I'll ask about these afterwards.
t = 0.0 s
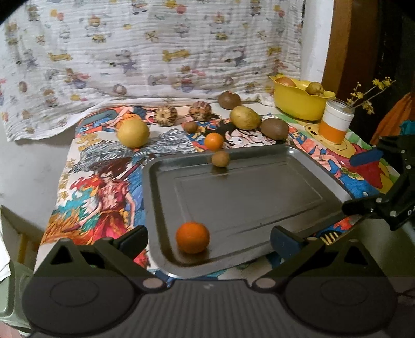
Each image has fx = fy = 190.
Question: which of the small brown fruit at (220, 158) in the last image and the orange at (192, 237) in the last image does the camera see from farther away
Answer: the small brown fruit

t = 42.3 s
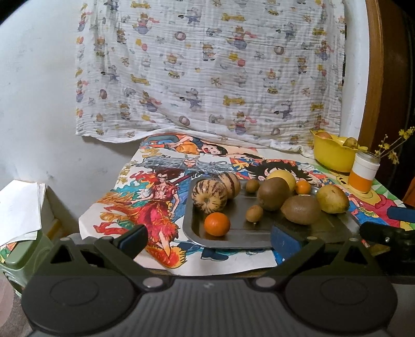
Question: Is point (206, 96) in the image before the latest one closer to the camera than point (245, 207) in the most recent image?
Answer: no

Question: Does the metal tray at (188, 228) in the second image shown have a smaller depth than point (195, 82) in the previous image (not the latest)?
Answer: yes

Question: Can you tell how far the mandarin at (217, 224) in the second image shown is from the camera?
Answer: 24.0 cm

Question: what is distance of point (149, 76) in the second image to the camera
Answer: 52.7 cm

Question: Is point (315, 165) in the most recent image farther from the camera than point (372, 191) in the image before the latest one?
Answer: yes

